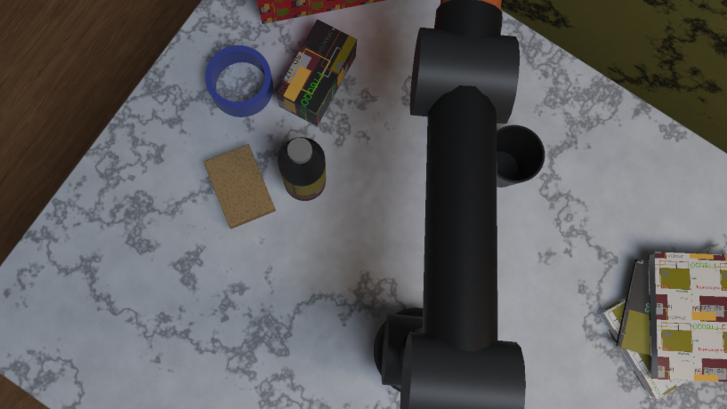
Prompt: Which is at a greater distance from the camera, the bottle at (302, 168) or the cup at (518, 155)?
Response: The cup

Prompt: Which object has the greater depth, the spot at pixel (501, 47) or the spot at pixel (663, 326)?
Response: The spot at pixel (663, 326)

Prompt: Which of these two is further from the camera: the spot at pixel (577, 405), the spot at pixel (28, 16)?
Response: The spot at pixel (28, 16)

